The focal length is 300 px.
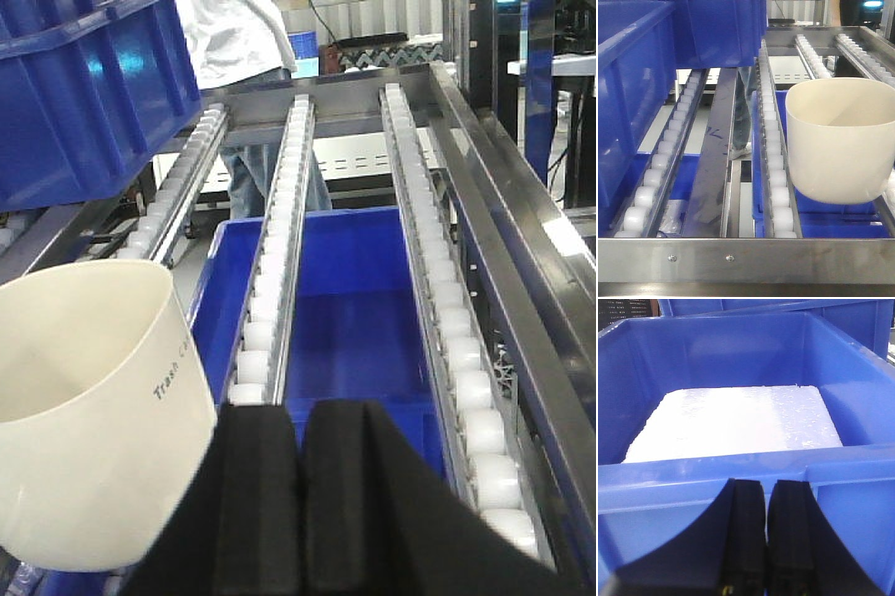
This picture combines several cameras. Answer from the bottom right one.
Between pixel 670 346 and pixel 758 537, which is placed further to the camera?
pixel 670 346

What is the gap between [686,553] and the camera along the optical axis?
0.071m

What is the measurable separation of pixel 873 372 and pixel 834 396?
0.127 m

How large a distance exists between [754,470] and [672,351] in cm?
47.8

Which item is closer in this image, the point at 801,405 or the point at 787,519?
the point at 787,519

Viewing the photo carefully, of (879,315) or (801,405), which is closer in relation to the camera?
(801,405)

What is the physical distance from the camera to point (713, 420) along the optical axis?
41.5 centimetres

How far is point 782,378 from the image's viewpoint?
0.605 m

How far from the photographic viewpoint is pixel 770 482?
0.172 m

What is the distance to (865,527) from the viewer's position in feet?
0.730

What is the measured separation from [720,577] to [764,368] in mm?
564

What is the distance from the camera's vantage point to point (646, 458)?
35.4 centimetres

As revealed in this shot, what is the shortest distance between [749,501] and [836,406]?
354 mm

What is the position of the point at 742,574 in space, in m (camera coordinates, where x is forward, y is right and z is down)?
(0.074, -0.001, 0.030)

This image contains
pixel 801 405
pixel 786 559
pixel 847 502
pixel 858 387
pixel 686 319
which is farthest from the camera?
pixel 686 319

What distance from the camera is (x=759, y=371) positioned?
59.7 centimetres

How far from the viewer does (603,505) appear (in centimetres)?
17.8

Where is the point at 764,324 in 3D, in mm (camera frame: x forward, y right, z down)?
(563, 33, -230)

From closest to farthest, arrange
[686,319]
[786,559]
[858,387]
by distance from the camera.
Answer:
[786,559] → [858,387] → [686,319]

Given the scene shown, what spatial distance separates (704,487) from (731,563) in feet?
0.326

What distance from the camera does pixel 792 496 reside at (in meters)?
0.102

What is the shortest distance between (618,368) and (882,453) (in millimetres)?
427

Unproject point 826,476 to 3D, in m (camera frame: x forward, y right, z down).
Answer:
(0.179, 0.047, 0.017)
